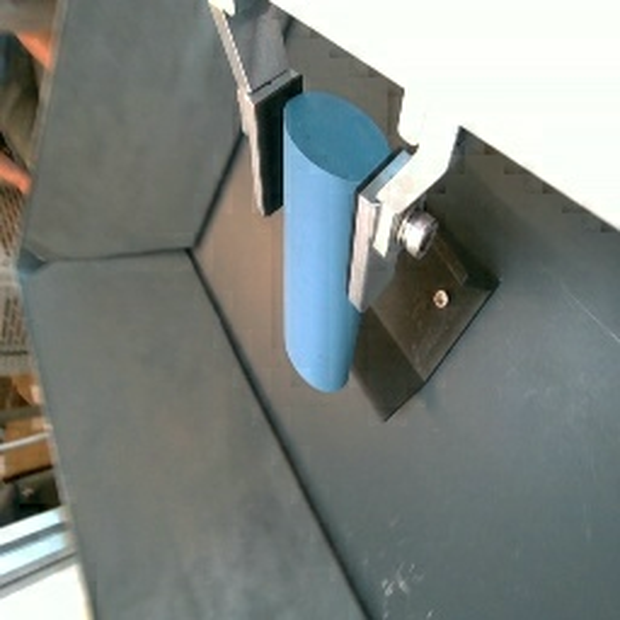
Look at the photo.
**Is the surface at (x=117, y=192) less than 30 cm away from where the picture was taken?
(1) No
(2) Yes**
1

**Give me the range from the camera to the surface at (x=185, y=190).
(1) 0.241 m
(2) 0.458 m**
2

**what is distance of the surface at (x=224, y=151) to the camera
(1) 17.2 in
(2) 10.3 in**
1

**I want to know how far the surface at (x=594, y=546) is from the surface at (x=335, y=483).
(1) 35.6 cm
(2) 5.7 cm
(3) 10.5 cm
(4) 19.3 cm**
4

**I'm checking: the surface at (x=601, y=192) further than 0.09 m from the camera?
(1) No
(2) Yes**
1

